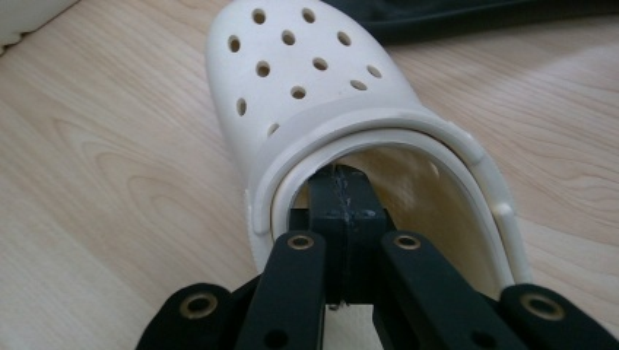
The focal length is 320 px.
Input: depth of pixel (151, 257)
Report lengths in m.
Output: About 0.183 metres from the camera.
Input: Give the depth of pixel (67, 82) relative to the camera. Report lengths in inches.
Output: It's 9.0 inches away.
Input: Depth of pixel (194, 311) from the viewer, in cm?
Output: Its depth is about 5.7 centimetres.
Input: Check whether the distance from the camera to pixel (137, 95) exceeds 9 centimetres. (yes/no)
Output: yes
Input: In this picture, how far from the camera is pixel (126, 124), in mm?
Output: Around 213 millimetres.
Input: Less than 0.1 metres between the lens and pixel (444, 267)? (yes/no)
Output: yes
